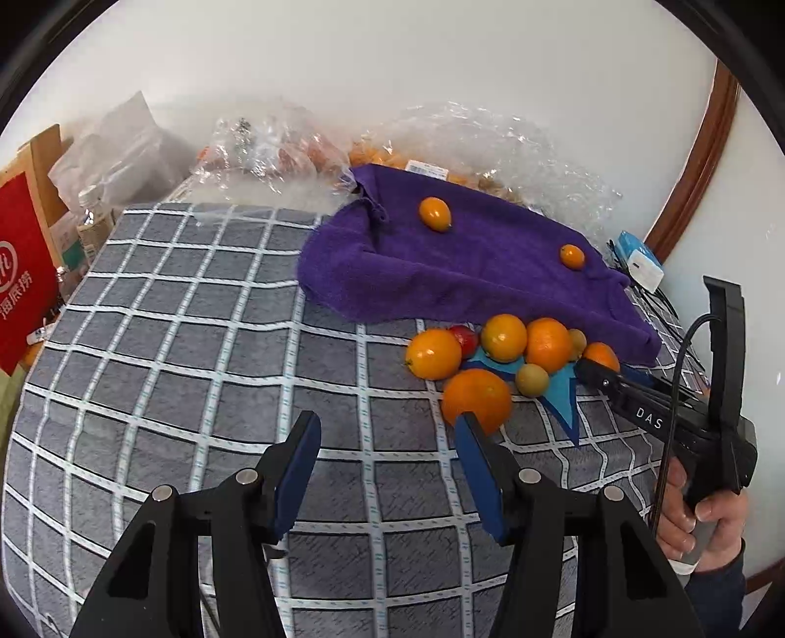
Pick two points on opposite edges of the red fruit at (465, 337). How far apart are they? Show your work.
Actual span ~ 2.1 cm
Endpoints: (459, 324), (473, 354)
Span in the image = sqrt((473 - 459)**2 + (354 - 324)**2) = 33 px
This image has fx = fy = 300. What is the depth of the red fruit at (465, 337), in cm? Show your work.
Depth = focal length * actual span / span in the image = 300 * 2.1 / 33 = 19.1 cm
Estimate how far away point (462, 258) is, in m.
0.28
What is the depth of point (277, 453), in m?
0.08
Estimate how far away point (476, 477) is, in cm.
8.4
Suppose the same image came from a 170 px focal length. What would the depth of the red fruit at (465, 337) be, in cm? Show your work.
Depth = focal length * actual span / span in the image = 170 * 2.1 / 33 = 10.8 cm
